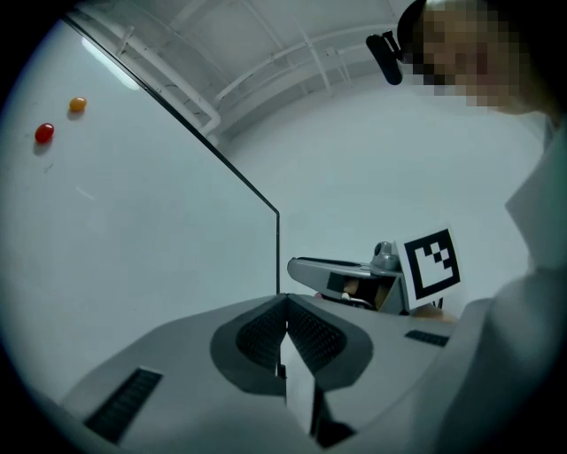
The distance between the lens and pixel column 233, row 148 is 144 cm.
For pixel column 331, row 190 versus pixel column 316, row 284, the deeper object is pixel column 331, row 190.
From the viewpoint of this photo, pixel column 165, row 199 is 17 cm away.
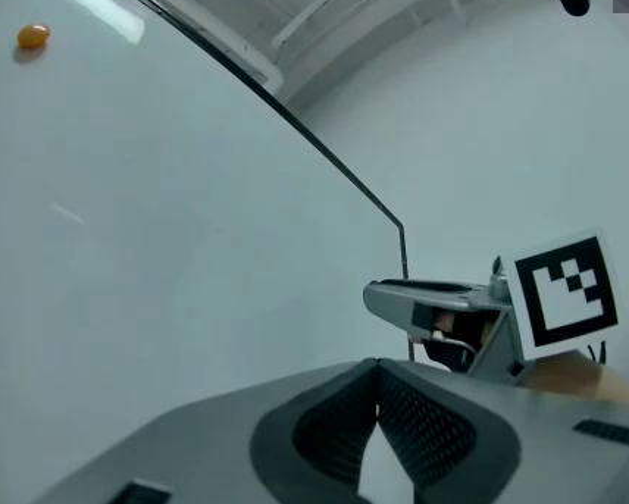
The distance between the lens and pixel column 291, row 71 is 148 cm.
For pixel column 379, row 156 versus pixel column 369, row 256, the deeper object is pixel column 379, row 156.
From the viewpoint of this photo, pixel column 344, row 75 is 153 cm away.
